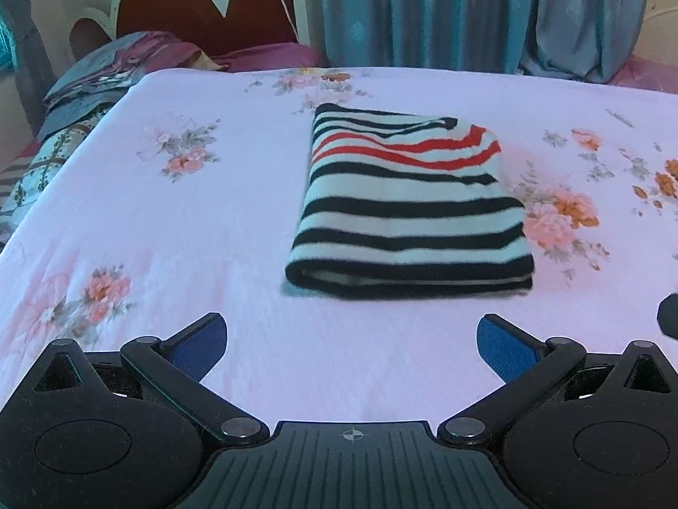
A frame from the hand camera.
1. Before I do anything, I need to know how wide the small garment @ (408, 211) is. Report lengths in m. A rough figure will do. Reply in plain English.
That'd be about 0.20 metres.
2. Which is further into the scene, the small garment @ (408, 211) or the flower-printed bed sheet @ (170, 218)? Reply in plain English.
My answer is the flower-printed bed sheet.
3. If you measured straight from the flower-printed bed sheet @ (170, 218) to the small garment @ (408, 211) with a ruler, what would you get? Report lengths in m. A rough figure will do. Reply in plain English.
About 0.29 metres.
